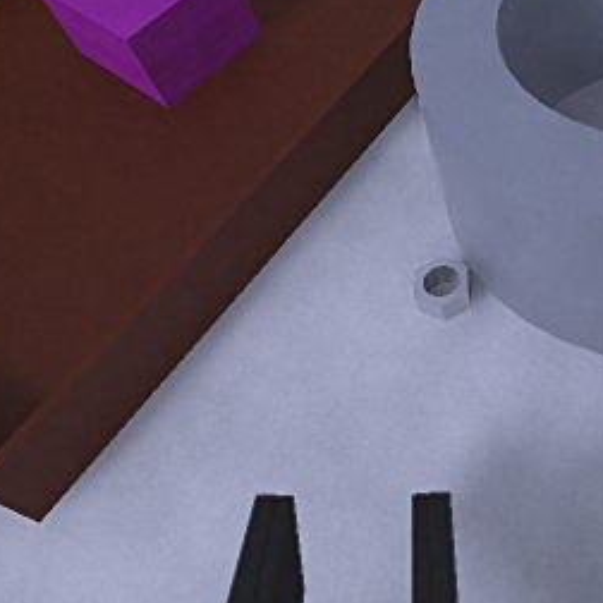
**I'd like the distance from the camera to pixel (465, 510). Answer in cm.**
14.5 cm.

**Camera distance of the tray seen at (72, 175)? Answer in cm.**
24.0 cm.

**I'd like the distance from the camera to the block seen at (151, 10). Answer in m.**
0.229 m.

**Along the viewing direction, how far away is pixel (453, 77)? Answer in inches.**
5.7 in.

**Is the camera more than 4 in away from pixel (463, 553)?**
Yes.

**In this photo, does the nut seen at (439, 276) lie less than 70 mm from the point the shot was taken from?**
No.

